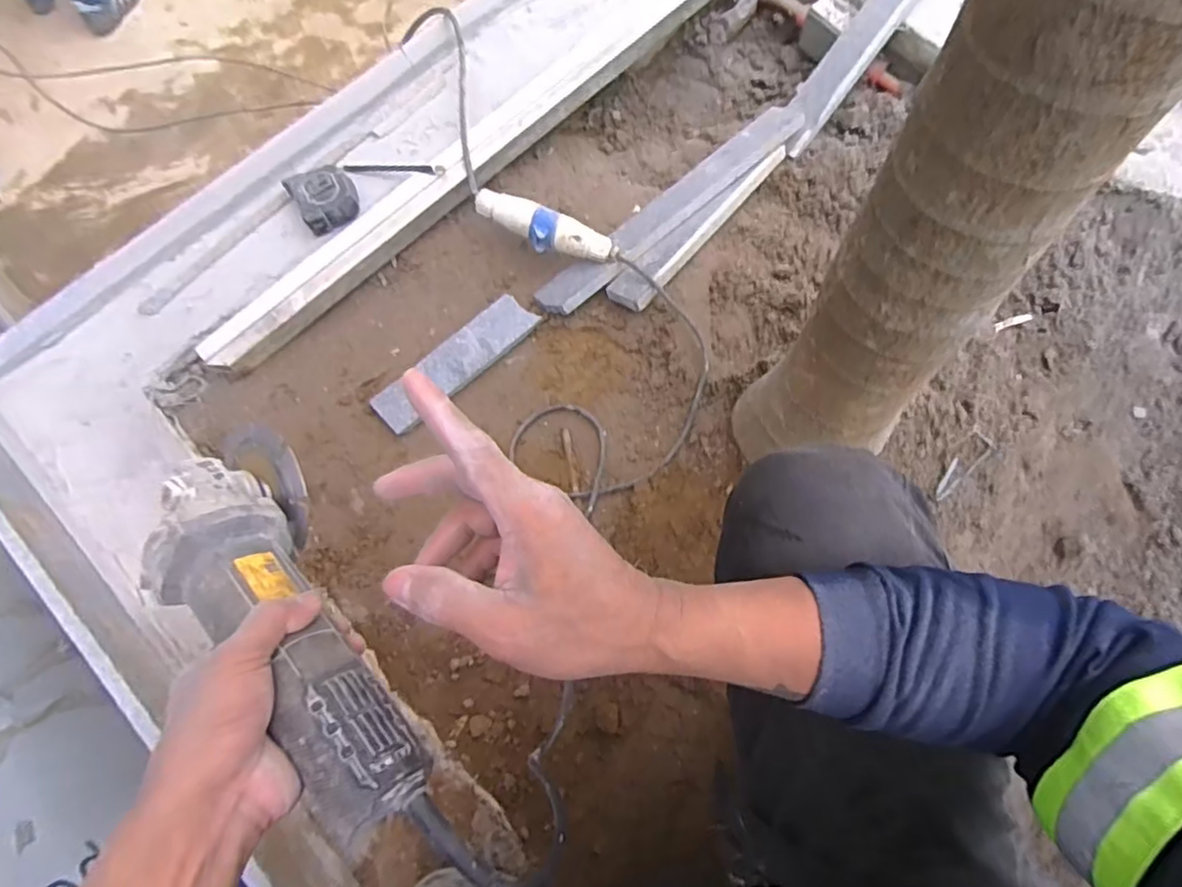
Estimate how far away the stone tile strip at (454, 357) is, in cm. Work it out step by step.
Opposite edges: (383, 421), (526, 308)
Real span ≈ 25.6 cm
Span in pixels = √((526 − 383)² + (421 − 308)²) = 182 px
Focal length ≈ 600 px
Distance = focal length × real span ÷ span in pixels = 600 × 25.6 ÷ 182 = 84.4 cm
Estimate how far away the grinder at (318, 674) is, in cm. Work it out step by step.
Opposite edges: (261, 435), (464, 875)
Real span ≈ 28.5 cm
Span in pixels = √((464 − 261)² + (875 − 435)²) = 485 px
Distance = focal length × real span ÷ span in pixels = 600 × 28.5 ÷ 485 = 35.3 cm
